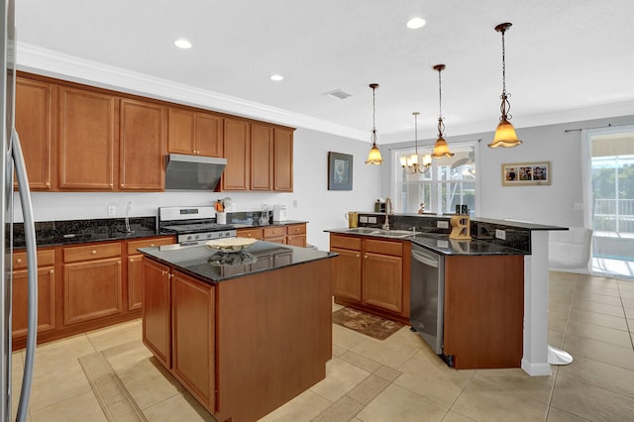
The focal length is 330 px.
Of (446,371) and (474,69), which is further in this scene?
(474,69)

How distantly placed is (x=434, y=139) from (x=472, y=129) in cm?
76

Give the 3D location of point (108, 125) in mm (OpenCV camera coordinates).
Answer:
(-2182, -897, 3436)

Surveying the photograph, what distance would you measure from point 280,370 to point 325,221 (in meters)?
4.40

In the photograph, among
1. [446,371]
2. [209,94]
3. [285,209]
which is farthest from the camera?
[285,209]

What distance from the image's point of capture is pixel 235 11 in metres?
2.48

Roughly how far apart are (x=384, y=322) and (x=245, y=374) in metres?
1.92

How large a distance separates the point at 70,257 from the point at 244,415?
2.27m

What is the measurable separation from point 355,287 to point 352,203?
343cm

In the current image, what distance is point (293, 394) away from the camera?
210cm

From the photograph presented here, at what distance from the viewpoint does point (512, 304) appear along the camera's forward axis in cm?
249

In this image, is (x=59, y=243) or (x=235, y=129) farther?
(x=235, y=129)

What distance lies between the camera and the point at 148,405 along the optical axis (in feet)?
6.66

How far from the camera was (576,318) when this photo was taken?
11.5 feet

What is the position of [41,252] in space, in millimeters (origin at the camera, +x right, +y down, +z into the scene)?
(-2367, 353, 2816)

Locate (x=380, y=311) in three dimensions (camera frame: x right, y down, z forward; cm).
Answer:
(68, 107, 351)

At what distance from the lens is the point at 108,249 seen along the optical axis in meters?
3.20

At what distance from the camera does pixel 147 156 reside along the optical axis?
147 inches

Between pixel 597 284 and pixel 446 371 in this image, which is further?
pixel 597 284

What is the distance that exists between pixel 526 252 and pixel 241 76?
337 cm

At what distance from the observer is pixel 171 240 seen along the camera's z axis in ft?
12.1

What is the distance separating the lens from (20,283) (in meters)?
2.72

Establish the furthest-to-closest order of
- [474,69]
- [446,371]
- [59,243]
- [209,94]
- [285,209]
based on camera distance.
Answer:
[285,209] > [209,94] > [474,69] > [59,243] > [446,371]
